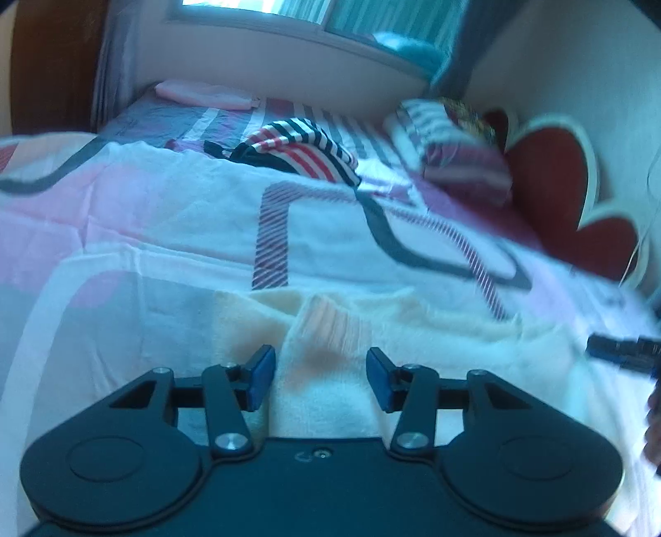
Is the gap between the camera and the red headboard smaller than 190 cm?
yes
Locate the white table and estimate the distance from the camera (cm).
not visible
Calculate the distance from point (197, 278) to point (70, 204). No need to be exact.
14 cm
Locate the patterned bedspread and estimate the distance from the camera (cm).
(186, 215), 23 cm
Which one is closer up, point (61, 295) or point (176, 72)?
point (61, 295)
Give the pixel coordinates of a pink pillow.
(203, 93)
